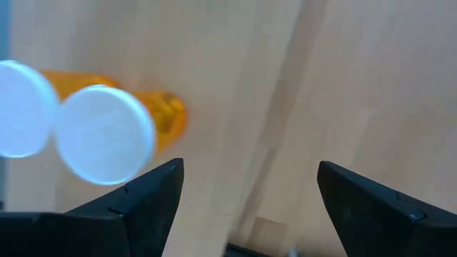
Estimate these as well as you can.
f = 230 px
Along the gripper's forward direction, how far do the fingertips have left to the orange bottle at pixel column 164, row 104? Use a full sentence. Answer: Ignoring sideways offset, the orange bottle at pixel column 164, row 104 is ahead of the fingertips along the gripper's pointing direction by 5.0 cm.
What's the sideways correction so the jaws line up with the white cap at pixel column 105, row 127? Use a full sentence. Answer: Measured sideways from the fingers, the position of the white cap at pixel column 105, row 127 is 6.6 cm to the left.
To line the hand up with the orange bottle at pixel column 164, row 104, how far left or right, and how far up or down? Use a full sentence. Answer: The horizontal and vertical correction to target the orange bottle at pixel column 164, row 104 is 5.3 cm to the left and 2.0 cm up.
